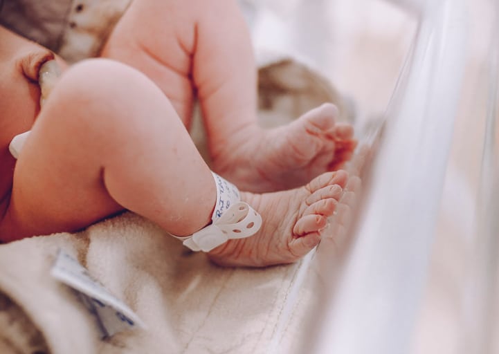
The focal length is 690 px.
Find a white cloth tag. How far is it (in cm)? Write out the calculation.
Location: (95, 297)
Edge pixels: (56, 259), (128, 329)
Apparent size = sqrt((128 - 56)^2 + (329 - 259)^2) = 100 px
Actual size ≈ 5.0 cm
Depth = focal length * actual size / apparent size = 690 * 5.0 / 100 = 34.5 cm
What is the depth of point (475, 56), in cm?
36.7
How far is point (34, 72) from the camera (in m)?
0.389
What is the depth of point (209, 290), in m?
0.404
